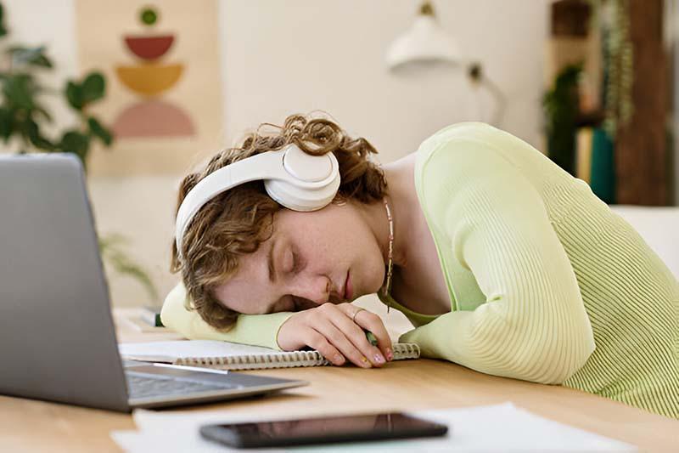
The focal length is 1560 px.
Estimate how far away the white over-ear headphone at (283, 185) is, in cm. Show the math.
Opposite edges: (175, 223), (339, 166)
Actual span across the view: about 19.3 cm
Span in pixels = sqrt((339 - 175)^2 + (223 - 166)^2) = 174 px
Distance = focal length * actual span / span in pixels = 1560 * 19.3 / 174 = 173.0 cm
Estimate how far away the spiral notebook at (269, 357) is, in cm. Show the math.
Opposite edges: (121, 353), (418, 357)
Actual span across the view: about 31.5 cm
Span in pixels = sqrt((418 - 121)^2 + (357 - 353)^2) = 297 px
Distance = focal length * actual span / span in pixels = 1560 * 31.5 / 297 = 165.5 cm
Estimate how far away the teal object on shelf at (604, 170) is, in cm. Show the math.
Opposite edges: (603, 128), (603, 201)
Actual span across the view: about 21.5 cm
Span in pixels = 201 - 128 = 73 px
Distance = focal length * actual span / span in pixels = 1560 * 21.5 / 73 = 459.5 cm
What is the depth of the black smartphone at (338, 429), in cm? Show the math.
Opposite edges: (201, 437), (441, 423)
Actual span across the view: about 19.0 cm
Span in pixels = sqrt((441 - 201)^2 + (437 - 423)^2) = 240 px
Distance = focal length * actual span / span in pixels = 1560 * 19.0 / 240 = 123.5 cm
